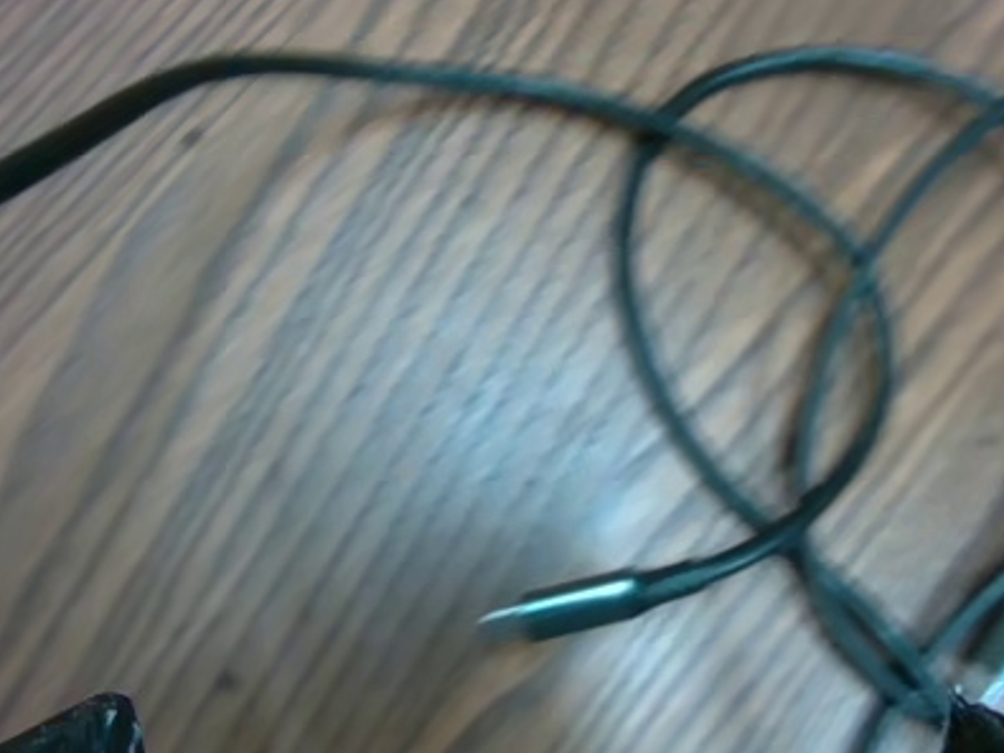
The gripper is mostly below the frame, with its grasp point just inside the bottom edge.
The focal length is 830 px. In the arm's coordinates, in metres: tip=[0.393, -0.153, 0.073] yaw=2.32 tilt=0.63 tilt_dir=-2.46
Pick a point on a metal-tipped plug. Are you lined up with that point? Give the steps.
Metal-tipped plug: at (583, 604)
Going straight down, the gripper lands at: (531, 675)
Error right in the picture ≈ 0.009 m
Error up in the picture ≈ 0.015 m
Picture right, in the arm's axes = (cos(yaw), sin(yaw)) = (cos(2.32), sin(2.32)) = (-0.681, 0.732)
Picture up, in the arm's axes = (-sin(yaw), cos(yaw)) = (-0.732, -0.681)
Move = error right × picture right + error up × picture up = 0.009 × (-0.681, 0.732) + 0.015 × (-0.732, -0.681) = (-0.017, -0.004) m
Target = tip + move = (0.393, -0.153) + (-0.017, -0.004) = (0.376, -0.157) m
Distance to move = √((-0.017)² + (-0.004)²) = 0.017 m
Lined up (within 0.02 m)? 0.017 < 0.02, so yes
